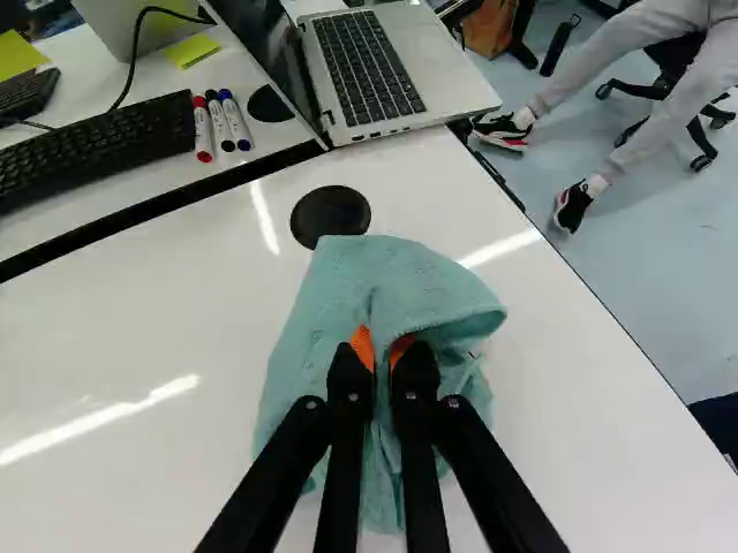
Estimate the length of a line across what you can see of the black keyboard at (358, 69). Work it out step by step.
True span ≈ 10.2 cm
Edges: (332, 78), (397, 56)
Span in pixels = sqrt((397 - 332)^2 + (78 - 56)^2) = 69 px
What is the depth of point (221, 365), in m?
0.25
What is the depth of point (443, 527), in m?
0.08
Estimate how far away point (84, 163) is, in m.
0.32
